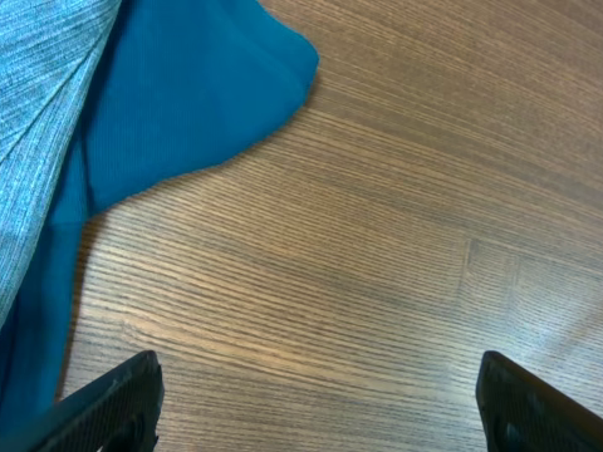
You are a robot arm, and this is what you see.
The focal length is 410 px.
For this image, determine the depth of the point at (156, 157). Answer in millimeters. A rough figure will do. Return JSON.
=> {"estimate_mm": 184}
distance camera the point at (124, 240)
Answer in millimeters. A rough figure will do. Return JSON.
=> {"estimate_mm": 188}
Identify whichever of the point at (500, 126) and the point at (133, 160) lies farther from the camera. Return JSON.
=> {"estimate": "point at (500, 126)"}
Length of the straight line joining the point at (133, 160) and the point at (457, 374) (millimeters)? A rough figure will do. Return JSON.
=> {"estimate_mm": 197}
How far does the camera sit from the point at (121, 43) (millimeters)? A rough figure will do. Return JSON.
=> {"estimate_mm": 182}
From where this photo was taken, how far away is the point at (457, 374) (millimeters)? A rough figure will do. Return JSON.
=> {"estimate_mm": 219}
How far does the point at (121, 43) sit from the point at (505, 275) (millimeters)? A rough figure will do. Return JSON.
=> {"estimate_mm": 236}
